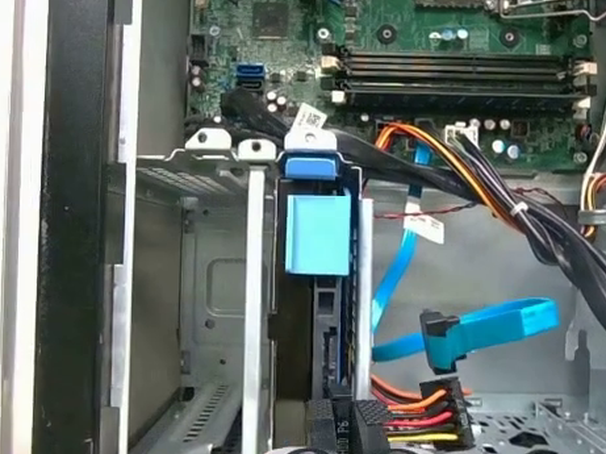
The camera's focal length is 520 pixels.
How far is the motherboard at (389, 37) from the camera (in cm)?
31.3
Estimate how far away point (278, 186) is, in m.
0.178
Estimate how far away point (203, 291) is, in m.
0.326
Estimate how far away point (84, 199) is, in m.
0.157
